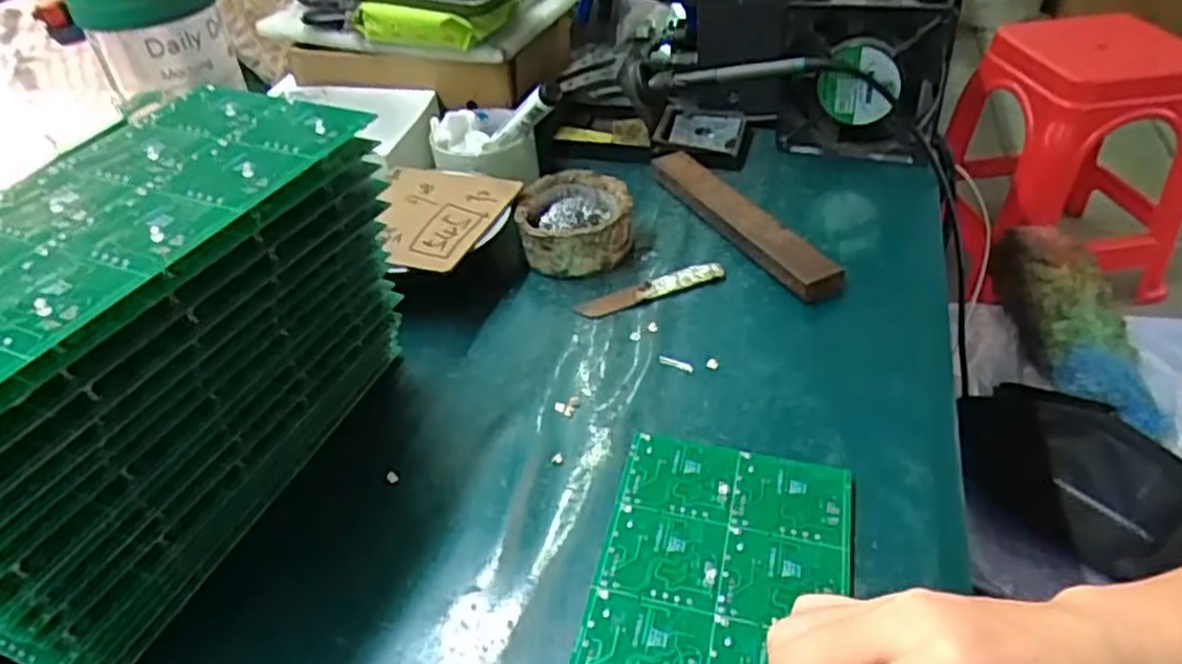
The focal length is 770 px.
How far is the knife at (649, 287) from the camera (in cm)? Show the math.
Edges: (577, 312), (722, 267)
True span across the view ≈ 10.1 cm
Span in the image = √((722 - 577)² + (312 - 267)²) = 152 px
Depth = focal length × true span / span in the image = 770 × 10.1 / 152 = 51.2 cm
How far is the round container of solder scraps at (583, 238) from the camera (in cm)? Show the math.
Edges: (514, 220), (632, 220)
True span across the view ≈ 8.4 cm
Span in the image = 632 - 514 = 118 px
Depth = focal length × true span / span in the image = 770 × 8.4 / 118 = 54.8 cm
